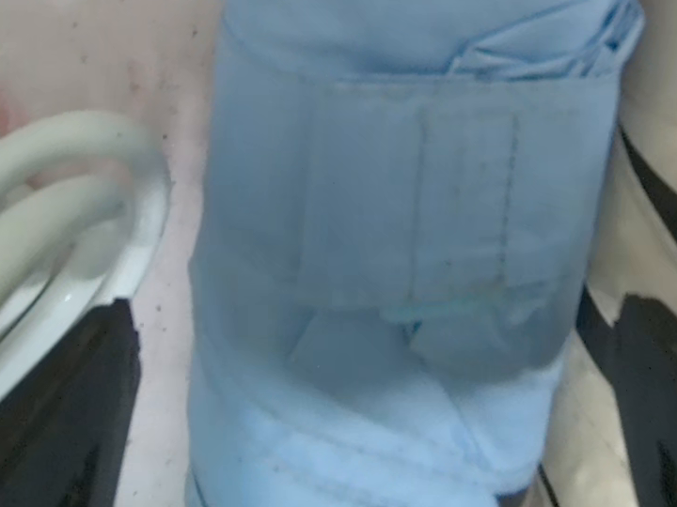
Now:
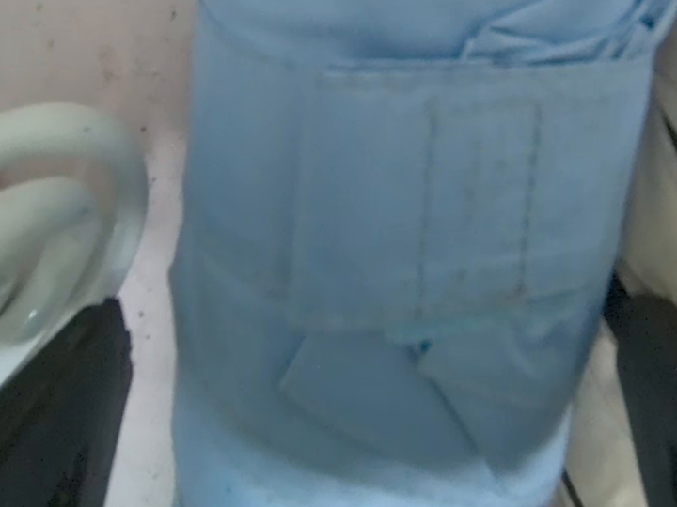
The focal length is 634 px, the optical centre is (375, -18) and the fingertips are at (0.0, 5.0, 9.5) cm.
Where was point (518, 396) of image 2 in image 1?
[499, 376]
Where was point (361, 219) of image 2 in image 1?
[362, 208]
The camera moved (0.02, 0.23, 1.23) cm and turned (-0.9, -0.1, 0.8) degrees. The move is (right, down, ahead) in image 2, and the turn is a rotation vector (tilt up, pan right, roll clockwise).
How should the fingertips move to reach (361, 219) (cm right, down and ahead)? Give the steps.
Match in image 1: (362, 208)
Lens distortion: small, but non-square pixels can throw off triangulation
Estimated depth ≈ 6.7 cm
Right of the camera = (x − centre x) × depth ÷ focal length = (361 − 375) × 6.7 ÷ 634 = -0.1 cm
Down from the camera = (y − centre y) × depth ÷ focal length = (219 − (-18)) × 6.7 ÷ 634 = 2.5 cm
From the fingertips = (right, down, depth) − fingertips = (-0.1, 2.5, 6.7) − (0.0, 5.0, 9.5) = (-0.1, -2.5, -2.8) cm
Would closing now pinch that exact spot? no
